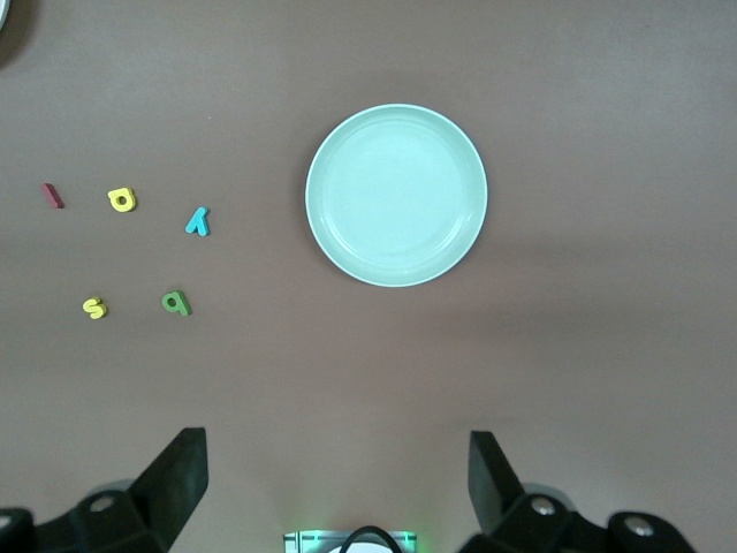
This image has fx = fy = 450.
Q: gripper to the blue plate seen at (395,196) move?? left right up down fwd back
A: The move is 4.1 centimetres right, 11.2 centimetres up and 35.7 centimetres forward.
